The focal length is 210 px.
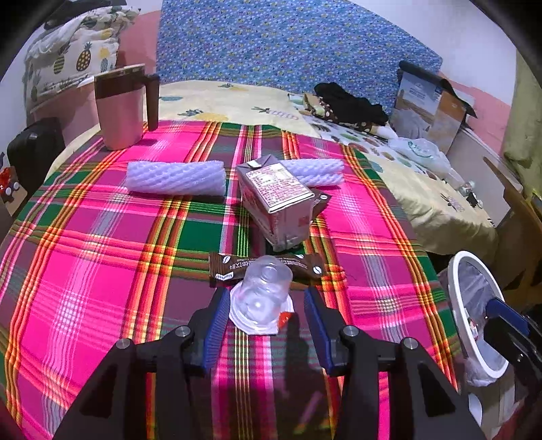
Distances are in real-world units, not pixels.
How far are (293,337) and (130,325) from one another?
0.374ft

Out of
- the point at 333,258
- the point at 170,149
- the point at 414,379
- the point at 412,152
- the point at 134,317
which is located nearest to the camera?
the point at 414,379

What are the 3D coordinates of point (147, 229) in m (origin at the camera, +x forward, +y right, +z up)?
(0.165, -0.109, 0.007)

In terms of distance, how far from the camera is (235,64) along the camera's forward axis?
913mm

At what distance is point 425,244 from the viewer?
1.986 feet

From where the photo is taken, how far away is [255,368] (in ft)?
0.37

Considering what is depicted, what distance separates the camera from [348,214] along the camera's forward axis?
0.777 ft

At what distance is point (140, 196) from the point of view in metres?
0.19

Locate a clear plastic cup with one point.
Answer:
(262, 298)

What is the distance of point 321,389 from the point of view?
108 mm

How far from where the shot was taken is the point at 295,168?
0.23 metres

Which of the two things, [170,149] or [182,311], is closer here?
[182,311]

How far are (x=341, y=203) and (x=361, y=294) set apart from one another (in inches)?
4.95

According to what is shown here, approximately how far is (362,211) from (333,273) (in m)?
0.12

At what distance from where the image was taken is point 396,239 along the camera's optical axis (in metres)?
0.23

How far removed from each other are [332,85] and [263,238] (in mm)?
1090

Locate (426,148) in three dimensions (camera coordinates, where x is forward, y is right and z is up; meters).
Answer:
(0.770, 0.812, 0.459)

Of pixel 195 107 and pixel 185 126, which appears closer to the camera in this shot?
pixel 185 126

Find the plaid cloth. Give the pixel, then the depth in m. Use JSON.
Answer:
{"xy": [101, 244], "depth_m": 0.142}
